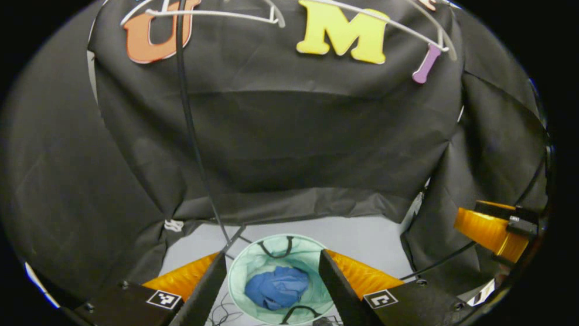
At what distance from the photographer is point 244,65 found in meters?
0.473

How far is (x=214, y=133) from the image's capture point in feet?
2.023

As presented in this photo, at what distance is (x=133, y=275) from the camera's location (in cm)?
61.1

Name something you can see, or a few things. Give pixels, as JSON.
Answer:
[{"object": "blue clothes", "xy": [277, 287]}, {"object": "green laundry hamper", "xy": [241, 265]}]

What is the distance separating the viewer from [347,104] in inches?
23.85

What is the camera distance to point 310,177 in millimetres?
847

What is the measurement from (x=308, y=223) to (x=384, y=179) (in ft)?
1.723

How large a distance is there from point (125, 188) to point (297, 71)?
2.697 feet

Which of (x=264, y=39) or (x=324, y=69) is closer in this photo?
(x=264, y=39)

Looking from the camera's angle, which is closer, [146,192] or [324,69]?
[324,69]

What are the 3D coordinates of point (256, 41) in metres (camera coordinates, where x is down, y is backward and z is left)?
(-0.406, -0.430, 0.086)

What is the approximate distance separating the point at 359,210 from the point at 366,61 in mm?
849

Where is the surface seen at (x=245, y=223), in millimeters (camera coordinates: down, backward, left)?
(398, -1006, 253)

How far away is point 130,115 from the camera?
0.488 meters

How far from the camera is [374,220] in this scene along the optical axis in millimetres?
1045

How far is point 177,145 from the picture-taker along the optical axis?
2.091 feet

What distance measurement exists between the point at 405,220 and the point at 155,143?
58.34 inches

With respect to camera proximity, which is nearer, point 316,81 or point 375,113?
point 316,81
